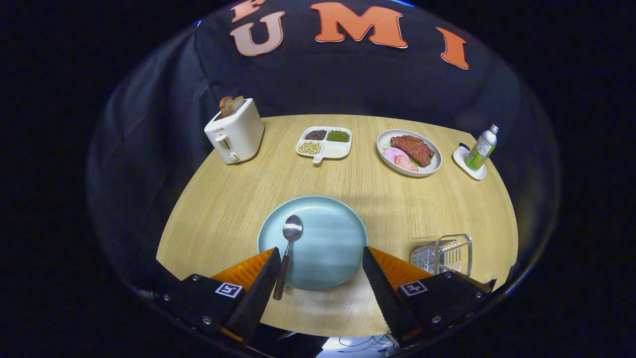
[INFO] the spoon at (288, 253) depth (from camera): 26.7 cm
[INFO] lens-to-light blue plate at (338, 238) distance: 28.7 cm
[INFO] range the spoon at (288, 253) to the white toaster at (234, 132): 36.2 cm
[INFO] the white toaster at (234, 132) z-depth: 36.5 cm
